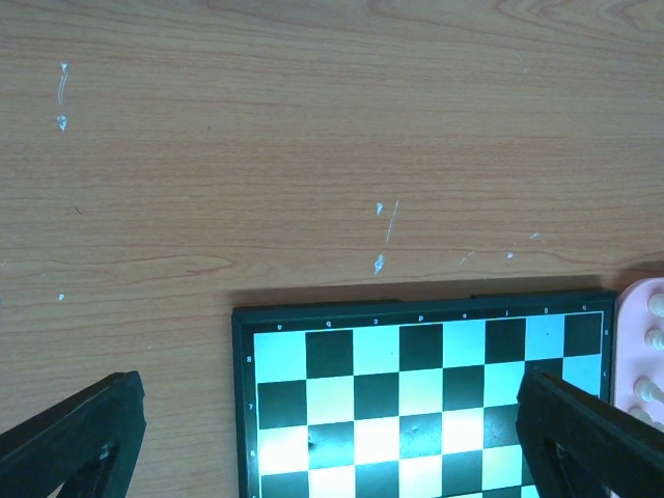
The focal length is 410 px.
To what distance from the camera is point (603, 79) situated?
0.987 feet

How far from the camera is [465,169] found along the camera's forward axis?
288 mm

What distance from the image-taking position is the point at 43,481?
63 mm

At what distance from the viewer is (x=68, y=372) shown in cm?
25.5

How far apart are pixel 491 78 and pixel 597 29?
0.305 feet

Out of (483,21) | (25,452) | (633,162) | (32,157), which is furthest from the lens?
(633,162)

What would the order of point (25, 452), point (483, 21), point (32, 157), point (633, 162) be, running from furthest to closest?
point (633, 162), point (483, 21), point (32, 157), point (25, 452)

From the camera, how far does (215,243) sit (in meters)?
0.264

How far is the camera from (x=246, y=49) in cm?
25.8

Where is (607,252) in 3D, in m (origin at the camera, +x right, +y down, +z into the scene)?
(0.218, 0.001, 0.313)

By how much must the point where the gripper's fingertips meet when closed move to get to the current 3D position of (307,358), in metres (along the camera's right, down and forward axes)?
(-0.014, 0.035, 0.168)

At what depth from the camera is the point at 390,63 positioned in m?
0.274

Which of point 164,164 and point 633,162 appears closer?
point 164,164

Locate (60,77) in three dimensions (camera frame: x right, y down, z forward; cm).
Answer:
(-16.1, -10.5, 24.2)

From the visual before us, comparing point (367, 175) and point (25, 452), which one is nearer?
point (25, 452)

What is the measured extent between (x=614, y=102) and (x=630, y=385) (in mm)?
223

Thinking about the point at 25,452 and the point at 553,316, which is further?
the point at 553,316

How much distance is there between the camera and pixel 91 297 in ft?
0.833

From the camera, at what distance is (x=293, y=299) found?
0.275 meters

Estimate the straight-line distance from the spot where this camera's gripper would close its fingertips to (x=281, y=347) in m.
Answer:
0.169

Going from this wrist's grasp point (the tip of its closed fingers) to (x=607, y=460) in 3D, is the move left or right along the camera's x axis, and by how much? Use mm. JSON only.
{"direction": "right", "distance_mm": 44}

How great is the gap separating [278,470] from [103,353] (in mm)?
137

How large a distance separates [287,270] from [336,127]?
0.101 meters

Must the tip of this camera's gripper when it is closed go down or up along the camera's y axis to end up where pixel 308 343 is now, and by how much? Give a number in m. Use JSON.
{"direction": "down", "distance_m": 0.025}

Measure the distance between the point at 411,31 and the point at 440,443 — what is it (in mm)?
286

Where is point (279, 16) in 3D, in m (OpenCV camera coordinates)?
(-0.031, -0.152, 0.259)

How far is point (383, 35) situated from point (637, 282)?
0.265 metres
